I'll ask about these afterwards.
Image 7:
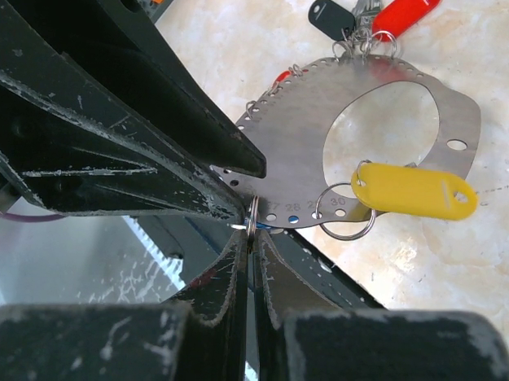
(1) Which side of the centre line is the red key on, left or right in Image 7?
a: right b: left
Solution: a
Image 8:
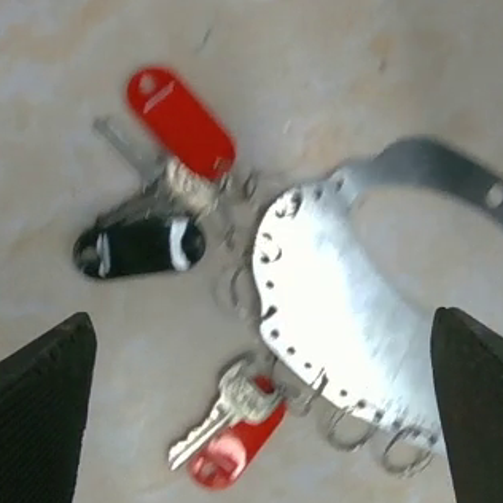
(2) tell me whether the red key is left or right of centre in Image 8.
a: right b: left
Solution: b
